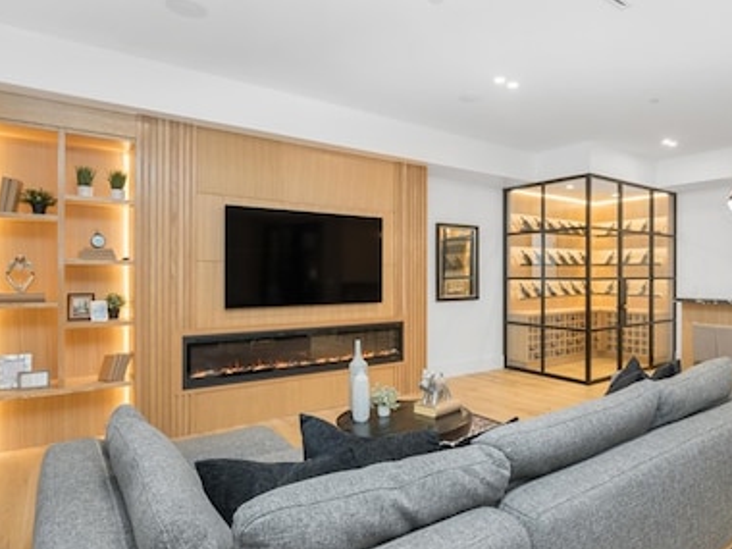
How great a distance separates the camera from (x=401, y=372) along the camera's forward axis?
18.1 feet

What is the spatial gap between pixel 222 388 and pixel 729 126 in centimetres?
532

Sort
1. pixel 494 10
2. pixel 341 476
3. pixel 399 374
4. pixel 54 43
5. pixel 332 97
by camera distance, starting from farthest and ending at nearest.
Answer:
pixel 399 374, pixel 332 97, pixel 54 43, pixel 494 10, pixel 341 476

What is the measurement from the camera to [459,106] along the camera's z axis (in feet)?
15.6

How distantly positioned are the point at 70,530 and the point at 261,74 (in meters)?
3.55

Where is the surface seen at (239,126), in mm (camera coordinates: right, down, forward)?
(-951, -1173, 4459)

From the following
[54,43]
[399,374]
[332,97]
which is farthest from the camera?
[399,374]

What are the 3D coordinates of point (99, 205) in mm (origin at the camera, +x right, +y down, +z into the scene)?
(-1922, -519, 4387)

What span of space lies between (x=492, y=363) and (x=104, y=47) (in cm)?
503

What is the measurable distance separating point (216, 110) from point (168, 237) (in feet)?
3.40

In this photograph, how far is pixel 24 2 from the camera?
3.41 metres

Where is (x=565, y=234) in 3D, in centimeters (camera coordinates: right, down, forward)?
(238, -48, 605)

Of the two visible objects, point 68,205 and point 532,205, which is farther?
point 532,205

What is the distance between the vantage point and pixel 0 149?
4228 millimetres

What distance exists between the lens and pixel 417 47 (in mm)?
3581

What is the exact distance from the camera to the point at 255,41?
3.67 metres

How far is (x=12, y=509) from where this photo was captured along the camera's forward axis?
3241mm

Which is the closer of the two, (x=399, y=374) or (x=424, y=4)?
(x=424, y=4)

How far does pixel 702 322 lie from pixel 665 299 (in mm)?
2918

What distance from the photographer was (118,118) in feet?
13.9

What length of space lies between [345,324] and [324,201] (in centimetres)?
117

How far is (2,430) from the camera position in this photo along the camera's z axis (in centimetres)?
420

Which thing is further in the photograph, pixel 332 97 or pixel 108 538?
pixel 332 97
